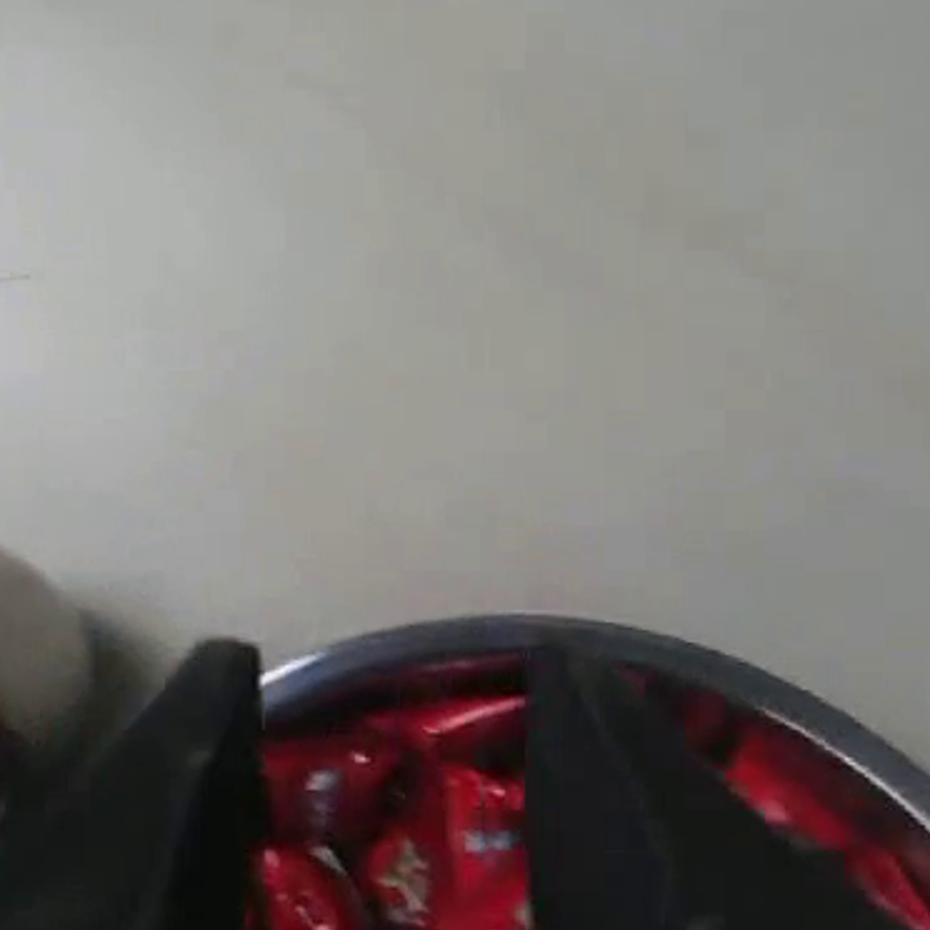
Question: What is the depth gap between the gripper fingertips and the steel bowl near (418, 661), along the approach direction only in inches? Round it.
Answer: 5 inches

